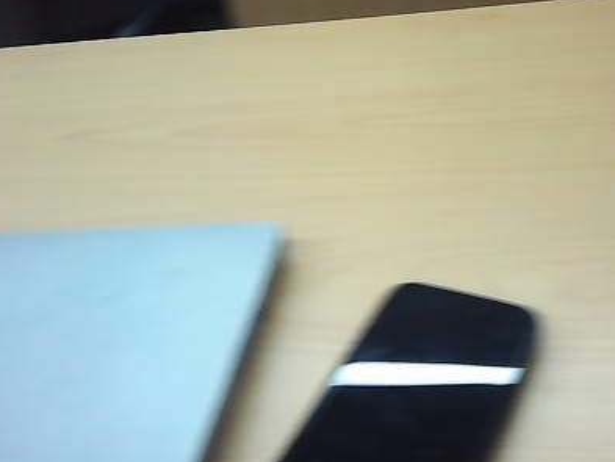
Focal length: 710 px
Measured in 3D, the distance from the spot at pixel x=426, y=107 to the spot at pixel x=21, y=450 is 0.363 metres.
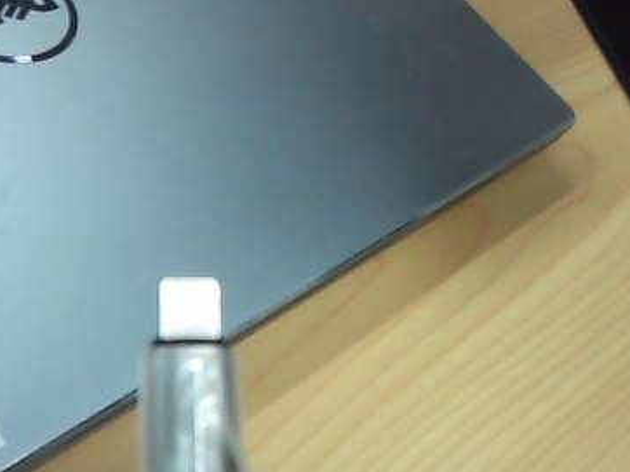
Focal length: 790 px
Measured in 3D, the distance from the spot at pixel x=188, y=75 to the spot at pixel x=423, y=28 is 0.097 metres.
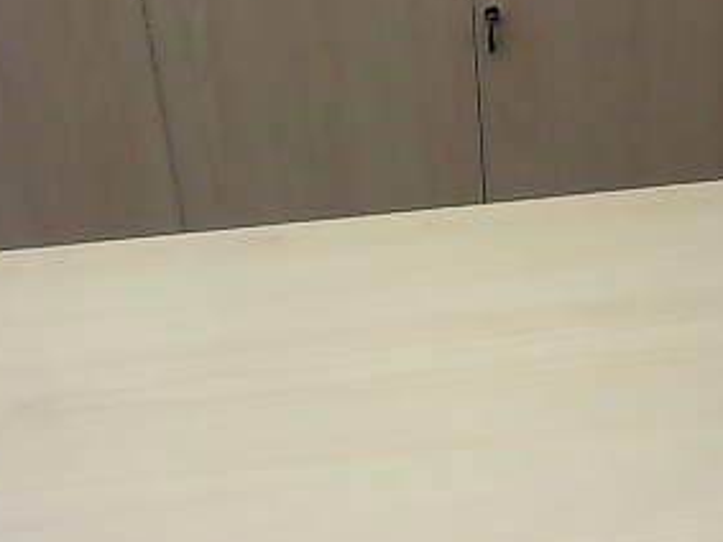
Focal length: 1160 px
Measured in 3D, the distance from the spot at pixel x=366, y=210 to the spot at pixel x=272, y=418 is 1.483 metres.
